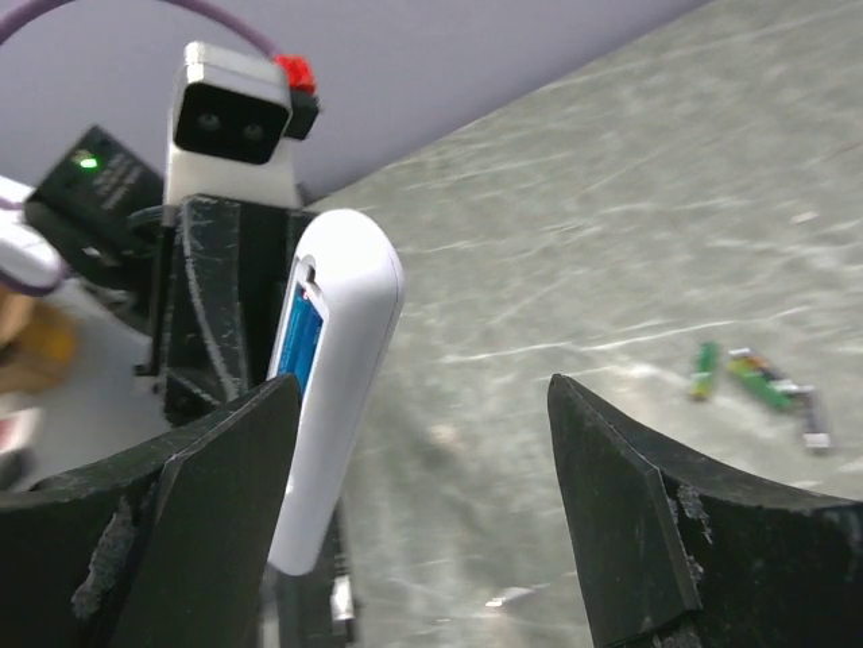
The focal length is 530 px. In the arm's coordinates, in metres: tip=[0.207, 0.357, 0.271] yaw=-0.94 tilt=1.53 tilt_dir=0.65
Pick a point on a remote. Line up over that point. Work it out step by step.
Remote: pixel (339, 393)
Spot straight below the gripper: (581, 575)
Offset right in the image ≈ -0.028 m
Offset up in the image ≈ 0.003 m
Image right, in the arm's axes = (cos(yaw), sin(yaw)) = (cos(-0.94), sin(-0.94)) = (0.590, -0.808)
Image up, in the arm's axes = (-sin(yaw), cos(yaw)) = (0.808, 0.590)
Move = offset right · image right + offset up · image up = -0.028 · (0.590, -0.808) + 0.003 · (0.808, 0.590) = (-0.014, 0.024) m
Target = tip + move = (0.207, 0.357) + (-0.014, 0.024) = (0.193, 0.381) m
Length of the move = √((-0.014)² + 0.024²) = 0.028 m
Already lined up (within 0.02 m)? 0.028 ≥ 0.02, so no
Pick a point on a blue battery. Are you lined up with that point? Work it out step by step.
Blue battery: pixel (300, 339)
Spot straight below the gripper: (581, 575)
Offset right in the image ≈ -0.039 m
Offset up in the image ≈ 0.020 m
Image right, in the arm's axes = (cos(yaw), sin(yaw)) = (cos(-0.94), sin(-0.94)) = (0.590, -0.808)
Image up, in the arm's axes = (-sin(yaw), cos(yaw)) = (0.808, 0.590)
Move = offset right · image right + offset up · image up = -0.039 · (0.590, -0.808) + 0.020 · (0.808, 0.590) = (-0.007, 0.043) m
Target = tip + move = (0.207, 0.357) + (-0.007, 0.043) = (0.200, 0.400) m
Length of the move = √((-0.007)² + 0.043²) = 0.044 m
Lined up (within 0.02 m)? 0.044 ≥ 0.02, so no
